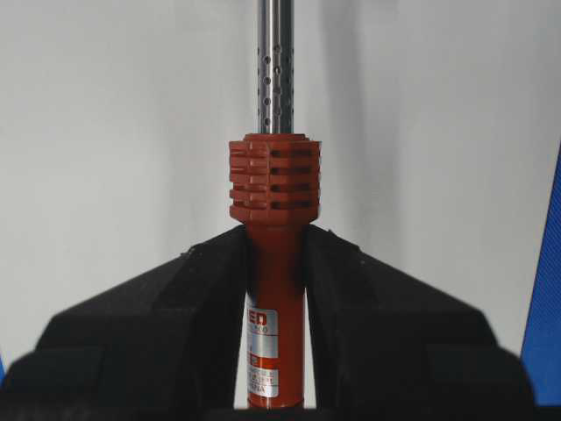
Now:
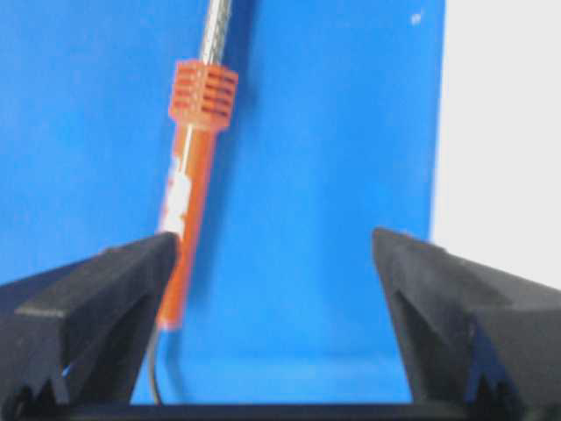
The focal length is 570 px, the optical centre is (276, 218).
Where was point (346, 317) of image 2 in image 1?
out of view
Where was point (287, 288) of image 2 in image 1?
out of view
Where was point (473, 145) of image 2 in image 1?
out of view
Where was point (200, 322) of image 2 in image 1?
out of view
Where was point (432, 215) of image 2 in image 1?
out of view
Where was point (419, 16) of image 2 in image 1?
out of view
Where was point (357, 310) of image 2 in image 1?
out of view
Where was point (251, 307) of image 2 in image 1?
out of view
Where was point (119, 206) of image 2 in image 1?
out of view
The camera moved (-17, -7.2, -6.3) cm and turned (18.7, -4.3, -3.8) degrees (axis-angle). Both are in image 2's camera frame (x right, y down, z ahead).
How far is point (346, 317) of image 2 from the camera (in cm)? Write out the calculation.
In image 1: out of view, so can't triangulate
Depth ≈ 25.5 cm
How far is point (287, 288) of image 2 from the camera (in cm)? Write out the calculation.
In image 1: out of view, so can't triangulate
Depth ≈ 25.1 cm
